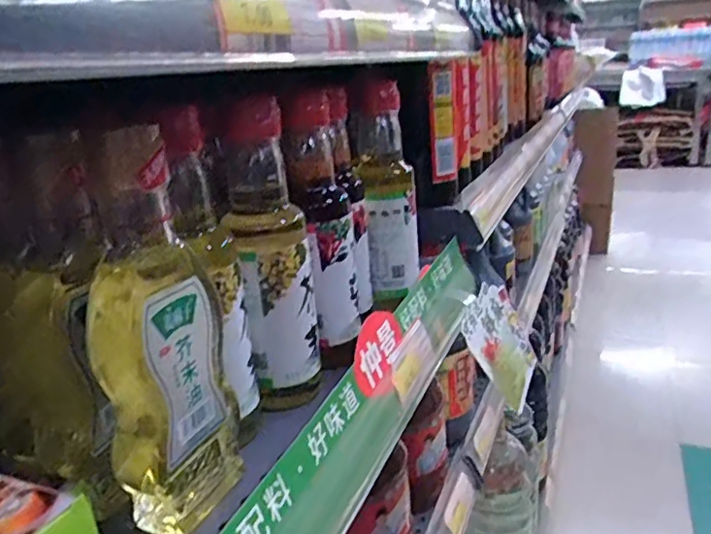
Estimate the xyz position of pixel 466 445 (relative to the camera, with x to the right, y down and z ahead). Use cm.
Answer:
(12.5, 20.1, 67.6)

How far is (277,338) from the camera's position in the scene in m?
0.332

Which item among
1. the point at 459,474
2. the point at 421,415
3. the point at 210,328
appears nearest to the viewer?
the point at 210,328

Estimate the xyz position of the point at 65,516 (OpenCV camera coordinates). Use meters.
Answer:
(-0.090, 0.077, 0.186)

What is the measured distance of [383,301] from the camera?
478 millimetres

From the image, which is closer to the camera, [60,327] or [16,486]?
[16,486]

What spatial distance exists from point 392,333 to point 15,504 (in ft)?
0.826

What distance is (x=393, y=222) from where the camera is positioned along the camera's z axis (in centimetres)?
44.7

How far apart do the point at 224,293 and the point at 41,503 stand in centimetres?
12.2

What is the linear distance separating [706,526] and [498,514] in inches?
28.08

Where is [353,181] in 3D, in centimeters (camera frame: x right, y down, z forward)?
(-0.1, -6.0, 42.0)

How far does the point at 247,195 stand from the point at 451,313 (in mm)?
208

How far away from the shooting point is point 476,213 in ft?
2.023

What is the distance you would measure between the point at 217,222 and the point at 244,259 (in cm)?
2.6

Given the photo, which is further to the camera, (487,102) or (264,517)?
(487,102)

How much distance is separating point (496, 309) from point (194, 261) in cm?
27.7

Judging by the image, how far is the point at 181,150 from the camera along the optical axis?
0.272 metres

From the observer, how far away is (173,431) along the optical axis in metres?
0.240

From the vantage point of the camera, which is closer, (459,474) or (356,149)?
(356,149)

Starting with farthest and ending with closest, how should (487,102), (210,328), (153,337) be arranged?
(487,102), (210,328), (153,337)

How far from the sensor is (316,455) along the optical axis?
29.4cm

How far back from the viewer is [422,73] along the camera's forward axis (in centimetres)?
52.2

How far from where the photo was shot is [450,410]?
667 millimetres
